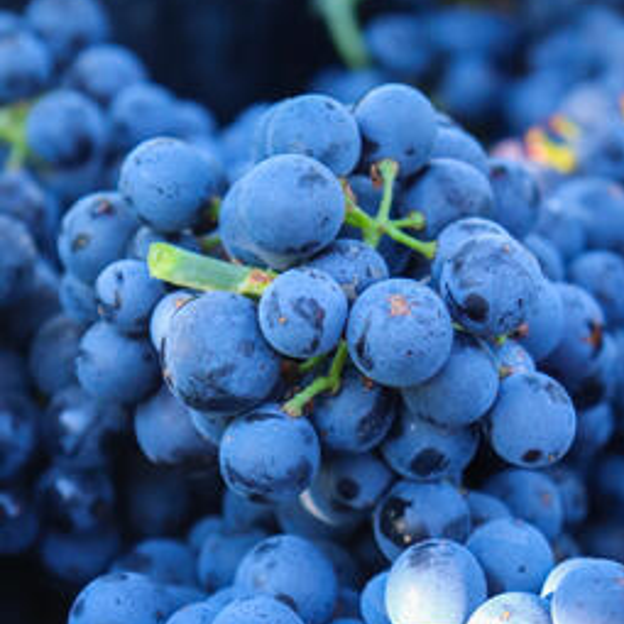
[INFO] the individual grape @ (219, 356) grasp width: 1.4 centimeters
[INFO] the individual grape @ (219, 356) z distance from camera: 22.5 centimeters
